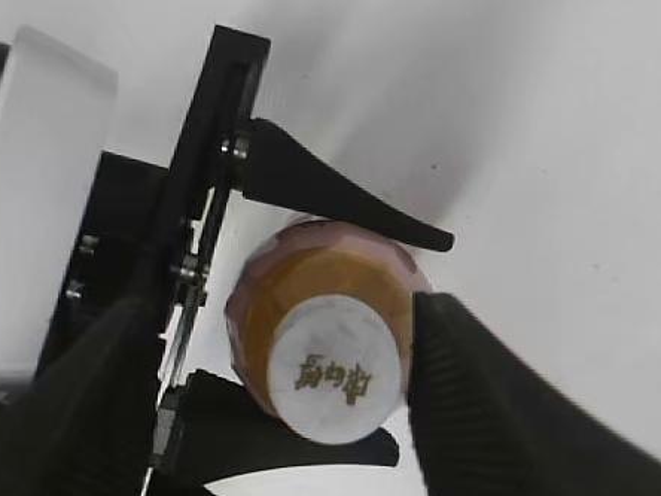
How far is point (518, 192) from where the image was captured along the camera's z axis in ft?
1.239

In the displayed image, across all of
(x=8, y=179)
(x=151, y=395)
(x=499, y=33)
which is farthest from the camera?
(x=499, y=33)

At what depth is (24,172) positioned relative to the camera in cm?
13.8

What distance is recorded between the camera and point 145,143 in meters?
0.381

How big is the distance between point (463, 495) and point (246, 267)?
130mm

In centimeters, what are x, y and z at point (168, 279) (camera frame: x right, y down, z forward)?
(-4.6, 0.9, 20.5)

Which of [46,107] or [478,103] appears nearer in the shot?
[46,107]

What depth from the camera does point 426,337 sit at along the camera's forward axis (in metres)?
0.108

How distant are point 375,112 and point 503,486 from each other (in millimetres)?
312

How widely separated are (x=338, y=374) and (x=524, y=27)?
0.882 feet

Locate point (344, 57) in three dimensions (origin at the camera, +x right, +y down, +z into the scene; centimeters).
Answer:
(0.7, -9.9, 37.5)

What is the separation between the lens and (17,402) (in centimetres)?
8.5

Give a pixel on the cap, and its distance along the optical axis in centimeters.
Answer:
(337, 380), 16.3 centimeters

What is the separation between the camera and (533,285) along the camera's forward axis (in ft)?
1.250

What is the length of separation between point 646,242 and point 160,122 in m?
0.256

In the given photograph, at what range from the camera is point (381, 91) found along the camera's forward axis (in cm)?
37.6

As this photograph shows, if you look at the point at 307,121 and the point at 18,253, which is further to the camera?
the point at 307,121

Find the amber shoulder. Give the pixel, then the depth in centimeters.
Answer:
[310,271], 20.3 centimeters

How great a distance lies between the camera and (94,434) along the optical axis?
8.7cm
